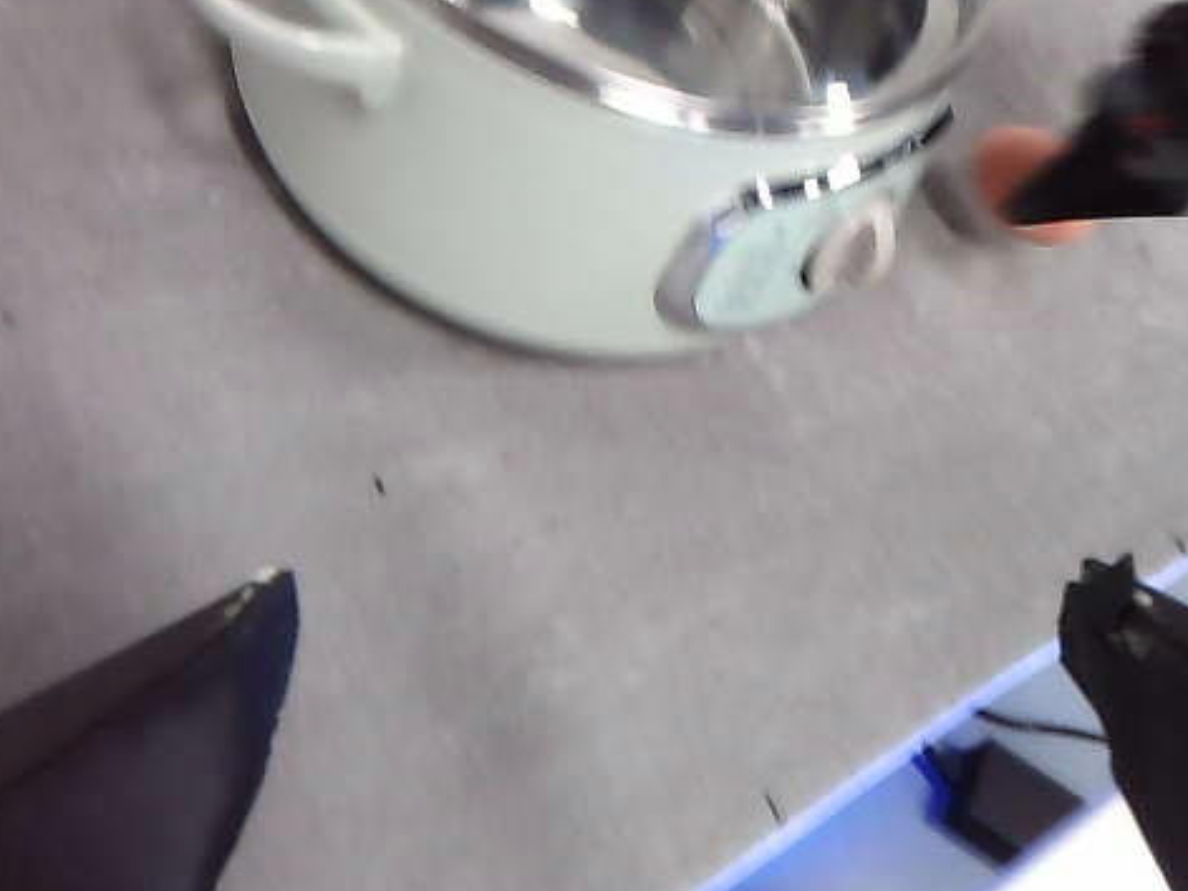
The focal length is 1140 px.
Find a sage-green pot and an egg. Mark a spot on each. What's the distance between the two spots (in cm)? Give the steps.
Sage-green pot: pixel (465, 195), depth ≈ 33.1 cm
Egg: pixel (1020, 175), depth ≈ 48.9 cm
Gap in the image plane ≈ 20.9 cm
Depth gap = 48.9 - 33.1 = 15.8 cm
Straight-line distance = √(gap in the image plane² + depth gap²) = √(20.9² + 15.8²) = 26.2 cm
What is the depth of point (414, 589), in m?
0.353
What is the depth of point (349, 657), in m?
0.336
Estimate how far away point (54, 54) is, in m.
0.409
